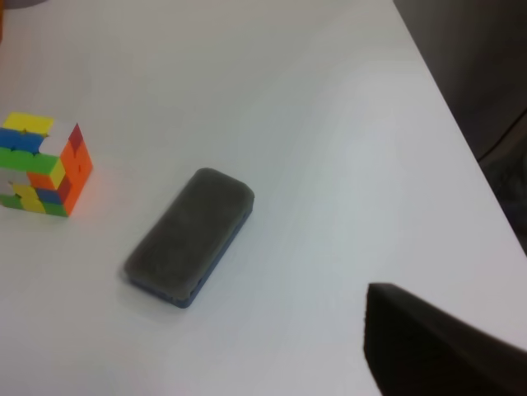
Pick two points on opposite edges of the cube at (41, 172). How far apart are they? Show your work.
Actual span ~ 6.6 cm
Edges: (34, 211), (51, 118)
Span in the image = sqrt((51 - 34)**2 + (211 - 118)**2) = 95 px
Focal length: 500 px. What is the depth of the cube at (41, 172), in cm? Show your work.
Distance = focal length * actual span / span in the image = 500 * 6.6 / 95 = 34.7 cm
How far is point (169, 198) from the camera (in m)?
0.382
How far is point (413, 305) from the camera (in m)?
0.103
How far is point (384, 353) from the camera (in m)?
0.108
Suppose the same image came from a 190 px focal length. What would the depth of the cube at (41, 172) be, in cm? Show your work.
Distance = focal length * actual span / span in the image = 190 * 6.6 / 95 = 13.2 cm
